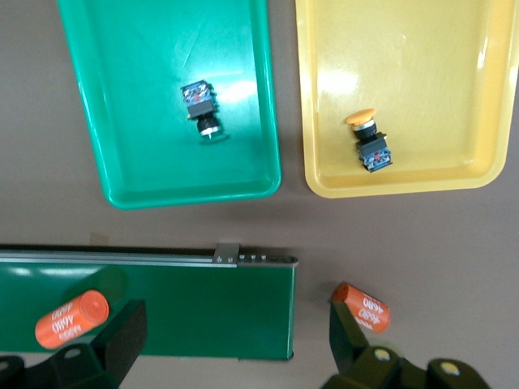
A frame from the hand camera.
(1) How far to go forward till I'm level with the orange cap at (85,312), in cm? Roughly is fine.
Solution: 24 cm
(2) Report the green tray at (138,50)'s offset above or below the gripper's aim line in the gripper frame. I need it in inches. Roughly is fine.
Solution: up 9 in
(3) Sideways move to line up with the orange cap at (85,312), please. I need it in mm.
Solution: left 220 mm
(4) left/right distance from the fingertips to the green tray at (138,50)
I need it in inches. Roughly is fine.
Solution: left 6 in
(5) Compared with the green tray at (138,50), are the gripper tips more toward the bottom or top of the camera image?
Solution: bottom
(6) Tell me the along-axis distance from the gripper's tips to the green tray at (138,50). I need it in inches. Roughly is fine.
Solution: 11 in
